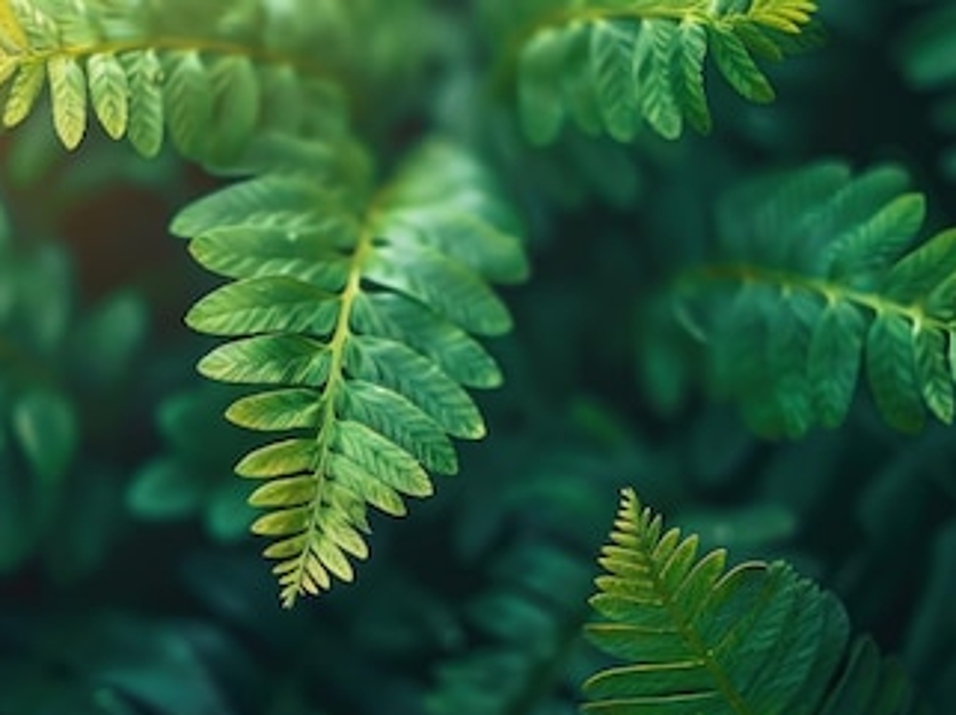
How wide should I open the fingers to get around the fern leaflet @ <351, 339>?
a) 3 inches
b) 2 inches
a
What's the distance from my viewpoint to the fern leaflet @ <351, 339>?
a) 18 inches
b) 29 inches
b
